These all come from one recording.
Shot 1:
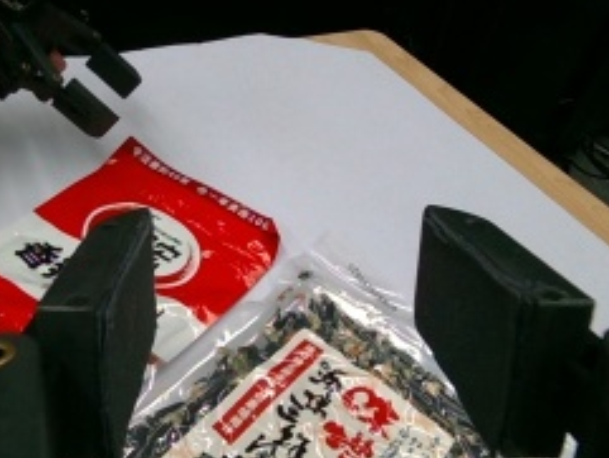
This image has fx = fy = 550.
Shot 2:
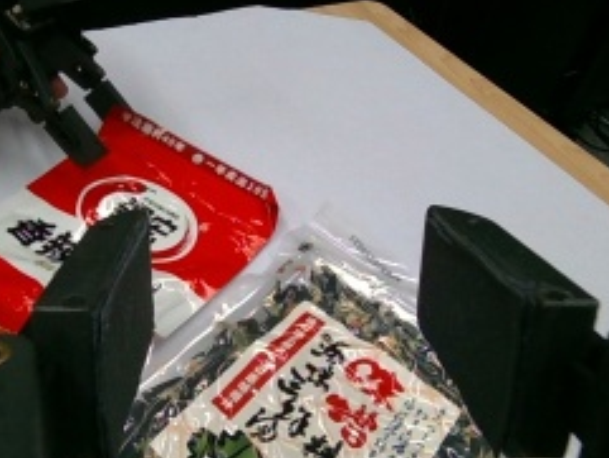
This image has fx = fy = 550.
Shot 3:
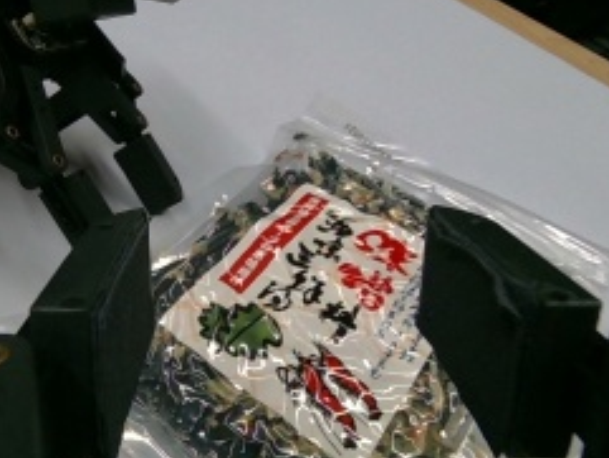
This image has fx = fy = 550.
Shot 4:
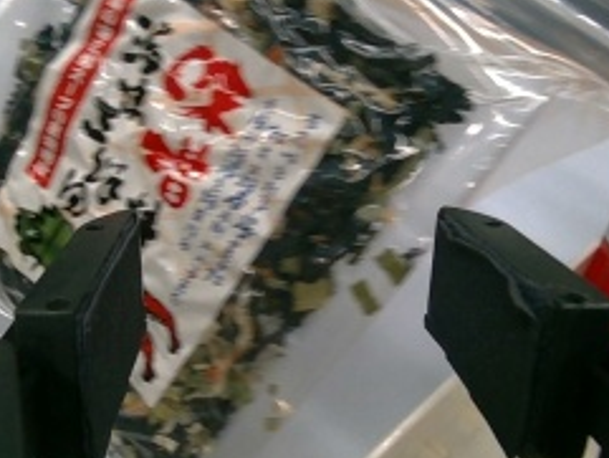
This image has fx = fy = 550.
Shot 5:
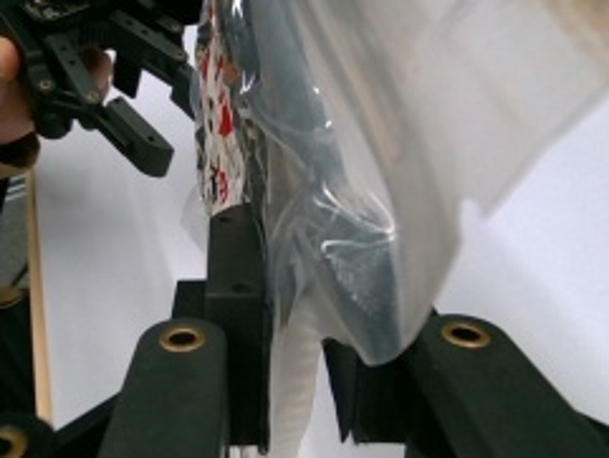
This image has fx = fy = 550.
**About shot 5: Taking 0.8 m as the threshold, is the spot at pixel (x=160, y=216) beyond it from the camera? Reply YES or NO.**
NO

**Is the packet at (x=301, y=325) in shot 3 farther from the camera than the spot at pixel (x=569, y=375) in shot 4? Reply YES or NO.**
YES

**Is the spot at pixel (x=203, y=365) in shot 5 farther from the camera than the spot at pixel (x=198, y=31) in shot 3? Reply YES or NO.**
NO

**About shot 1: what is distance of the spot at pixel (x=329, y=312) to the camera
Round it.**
Roughly 0.34 m

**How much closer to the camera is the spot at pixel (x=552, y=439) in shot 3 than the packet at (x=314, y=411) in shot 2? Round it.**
0.19 m

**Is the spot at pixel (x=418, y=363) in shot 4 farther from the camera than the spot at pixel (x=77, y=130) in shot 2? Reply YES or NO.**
NO

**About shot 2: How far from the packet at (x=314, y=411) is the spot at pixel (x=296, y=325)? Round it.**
Roughly 0.05 m

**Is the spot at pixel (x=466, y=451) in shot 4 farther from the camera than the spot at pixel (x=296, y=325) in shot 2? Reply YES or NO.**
NO

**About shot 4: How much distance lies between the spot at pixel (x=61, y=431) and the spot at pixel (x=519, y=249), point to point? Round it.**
Roughly 0.07 m

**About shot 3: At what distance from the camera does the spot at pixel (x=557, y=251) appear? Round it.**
Roughly 0.30 m

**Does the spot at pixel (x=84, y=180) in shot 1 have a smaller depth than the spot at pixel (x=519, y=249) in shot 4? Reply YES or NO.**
NO

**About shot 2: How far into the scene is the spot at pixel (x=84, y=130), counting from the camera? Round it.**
Roughly 0.34 m

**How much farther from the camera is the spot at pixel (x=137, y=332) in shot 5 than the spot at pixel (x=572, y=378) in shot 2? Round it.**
0.28 m

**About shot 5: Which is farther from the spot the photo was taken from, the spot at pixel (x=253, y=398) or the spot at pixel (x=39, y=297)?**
The spot at pixel (x=39, y=297)

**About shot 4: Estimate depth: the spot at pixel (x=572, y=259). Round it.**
Roughly 0.31 m

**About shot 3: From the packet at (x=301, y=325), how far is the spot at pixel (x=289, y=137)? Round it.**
Roughly 0.14 m

